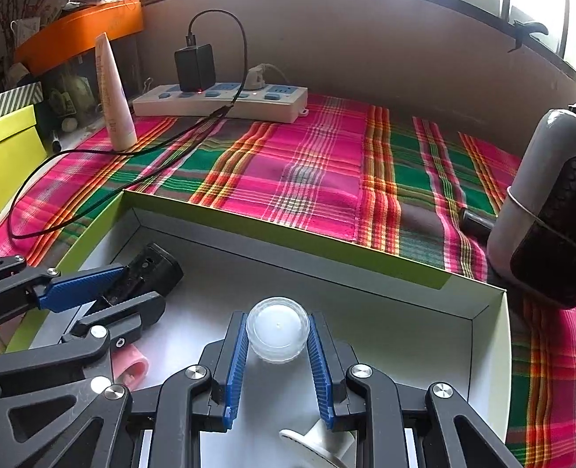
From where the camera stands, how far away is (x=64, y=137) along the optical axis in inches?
13.19

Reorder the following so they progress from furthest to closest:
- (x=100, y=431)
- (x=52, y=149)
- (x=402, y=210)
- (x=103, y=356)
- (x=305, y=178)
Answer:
(x=52, y=149), (x=305, y=178), (x=402, y=210), (x=103, y=356), (x=100, y=431)

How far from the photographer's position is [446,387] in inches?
2.50

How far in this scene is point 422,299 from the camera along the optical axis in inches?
5.31

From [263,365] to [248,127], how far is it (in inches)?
9.86

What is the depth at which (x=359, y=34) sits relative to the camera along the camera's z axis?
1.077ft

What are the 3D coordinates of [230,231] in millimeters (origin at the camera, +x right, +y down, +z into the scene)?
(-32, -2, 150)

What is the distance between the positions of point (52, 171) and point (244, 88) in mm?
282

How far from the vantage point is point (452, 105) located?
1.147ft

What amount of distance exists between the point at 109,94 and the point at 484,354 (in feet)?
1.261

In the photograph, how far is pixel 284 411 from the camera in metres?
0.105

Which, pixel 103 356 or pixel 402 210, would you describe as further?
pixel 402 210

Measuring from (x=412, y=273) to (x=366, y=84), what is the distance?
0.371 metres

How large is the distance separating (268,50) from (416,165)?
12.43 inches

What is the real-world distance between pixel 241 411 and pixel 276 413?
0.016m

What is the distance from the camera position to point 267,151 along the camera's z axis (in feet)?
0.818

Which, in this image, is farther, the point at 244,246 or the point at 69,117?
the point at 69,117

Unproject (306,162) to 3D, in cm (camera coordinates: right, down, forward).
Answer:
(1.7, -6.6, 24.1)

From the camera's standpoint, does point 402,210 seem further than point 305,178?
No

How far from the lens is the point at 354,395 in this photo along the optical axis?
0.230 feet

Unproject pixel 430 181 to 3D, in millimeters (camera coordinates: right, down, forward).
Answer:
(138, -52, 234)

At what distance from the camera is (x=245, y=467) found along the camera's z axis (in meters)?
0.085

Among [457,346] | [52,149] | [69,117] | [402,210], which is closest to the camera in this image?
[457,346]
